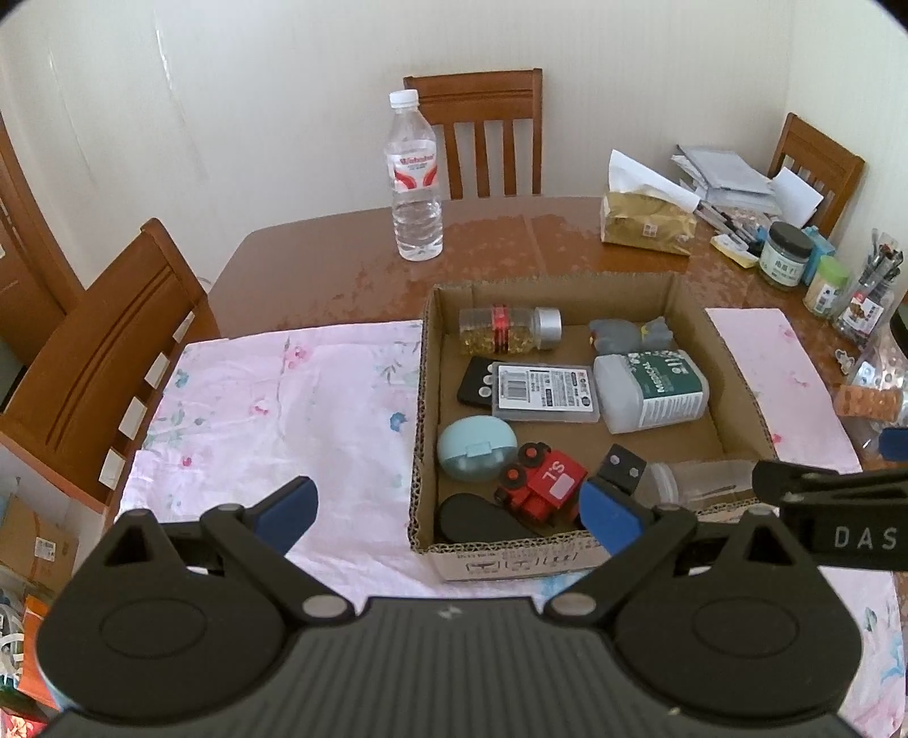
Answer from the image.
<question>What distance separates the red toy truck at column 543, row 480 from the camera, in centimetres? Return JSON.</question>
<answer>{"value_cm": 27.5}</answer>
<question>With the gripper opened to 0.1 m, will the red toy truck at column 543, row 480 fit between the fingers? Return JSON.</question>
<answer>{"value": true}</answer>
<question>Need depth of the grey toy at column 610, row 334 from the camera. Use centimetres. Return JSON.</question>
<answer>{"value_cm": 34.3}</answer>
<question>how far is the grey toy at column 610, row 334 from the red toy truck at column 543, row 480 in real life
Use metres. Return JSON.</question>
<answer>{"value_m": 0.147}</answer>
